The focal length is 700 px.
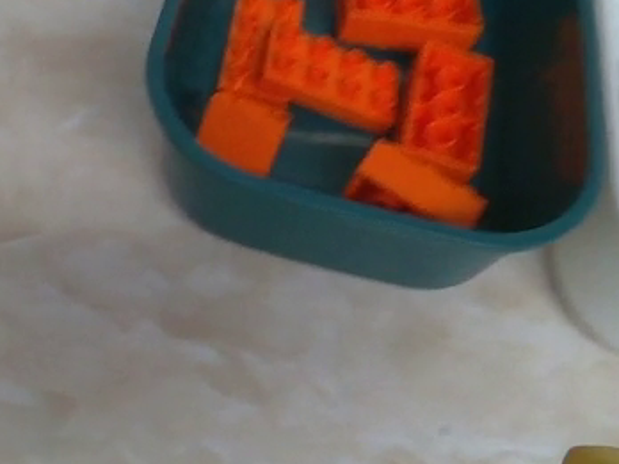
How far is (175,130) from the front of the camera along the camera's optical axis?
22.1 centimetres

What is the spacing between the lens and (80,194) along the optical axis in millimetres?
276

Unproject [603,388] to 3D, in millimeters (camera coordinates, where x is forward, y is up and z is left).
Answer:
(295, -61, -114)

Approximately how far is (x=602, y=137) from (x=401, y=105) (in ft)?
0.30

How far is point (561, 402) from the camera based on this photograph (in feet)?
0.94

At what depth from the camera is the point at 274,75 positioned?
29.8 centimetres

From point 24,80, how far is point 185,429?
0.17 metres

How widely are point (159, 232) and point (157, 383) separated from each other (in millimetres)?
62

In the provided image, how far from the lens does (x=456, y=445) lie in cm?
26.7

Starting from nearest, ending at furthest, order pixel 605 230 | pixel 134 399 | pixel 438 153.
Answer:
pixel 134 399, pixel 605 230, pixel 438 153

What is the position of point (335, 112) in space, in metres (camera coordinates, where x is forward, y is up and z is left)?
(0.314, 0.053, -0.010)

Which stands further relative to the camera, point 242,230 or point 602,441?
point 602,441

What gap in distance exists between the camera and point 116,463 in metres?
0.23

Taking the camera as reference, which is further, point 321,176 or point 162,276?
point 321,176

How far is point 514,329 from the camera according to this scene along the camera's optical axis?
0.975 ft

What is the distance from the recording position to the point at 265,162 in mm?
279

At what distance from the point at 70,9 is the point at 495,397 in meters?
0.25

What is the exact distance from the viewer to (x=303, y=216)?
0.742ft

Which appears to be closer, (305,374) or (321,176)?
(305,374)

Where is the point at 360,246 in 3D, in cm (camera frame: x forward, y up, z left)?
(24.1, -0.5, -1.6)

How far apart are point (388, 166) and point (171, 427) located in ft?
0.42

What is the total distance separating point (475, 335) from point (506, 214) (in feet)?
0.16

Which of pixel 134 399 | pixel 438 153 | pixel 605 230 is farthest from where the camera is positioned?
pixel 438 153
